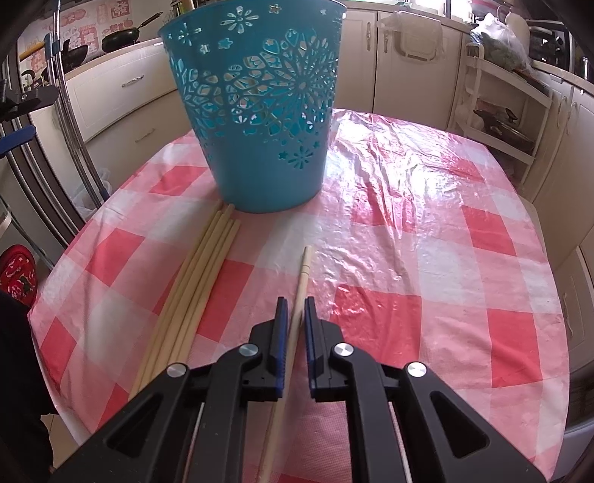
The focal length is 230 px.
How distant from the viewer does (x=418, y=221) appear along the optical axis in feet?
0.570

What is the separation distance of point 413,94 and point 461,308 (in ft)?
3.431

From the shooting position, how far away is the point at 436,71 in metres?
0.657

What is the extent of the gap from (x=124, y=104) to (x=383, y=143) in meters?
1.197

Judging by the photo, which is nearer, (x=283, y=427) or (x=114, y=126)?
(x=283, y=427)

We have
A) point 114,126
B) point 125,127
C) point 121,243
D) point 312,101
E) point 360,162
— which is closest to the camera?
point 312,101

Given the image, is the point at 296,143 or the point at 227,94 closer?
the point at 227,94

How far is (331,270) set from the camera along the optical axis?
0.486 feet

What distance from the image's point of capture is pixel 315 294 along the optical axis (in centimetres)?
13.7

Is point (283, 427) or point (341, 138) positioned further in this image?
point (341, 138)

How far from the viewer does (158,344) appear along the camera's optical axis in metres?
0.113

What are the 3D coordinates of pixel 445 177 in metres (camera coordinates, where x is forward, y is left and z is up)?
(0.218, -0.168, 0.073)

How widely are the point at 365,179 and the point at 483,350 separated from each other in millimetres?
179

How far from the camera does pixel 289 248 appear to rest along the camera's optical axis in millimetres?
162

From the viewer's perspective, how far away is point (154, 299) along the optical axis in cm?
13.6

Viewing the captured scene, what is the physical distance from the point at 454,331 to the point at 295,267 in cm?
11.1

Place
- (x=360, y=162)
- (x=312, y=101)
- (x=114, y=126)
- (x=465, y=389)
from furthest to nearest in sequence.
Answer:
(x=114, y=126)
(x=360, y=162)
(x=312, y=101)
(x=465, y=389)

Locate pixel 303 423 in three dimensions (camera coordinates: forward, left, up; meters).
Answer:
(0.086, -0.003, -0.087)

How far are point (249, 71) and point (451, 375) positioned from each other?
0.655 ft

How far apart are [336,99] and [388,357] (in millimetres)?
1143

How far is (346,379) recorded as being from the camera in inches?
2.64

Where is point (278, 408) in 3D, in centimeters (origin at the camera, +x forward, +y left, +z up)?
(9.2, 0.9, -8.1)

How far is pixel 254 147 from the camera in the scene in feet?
0.463
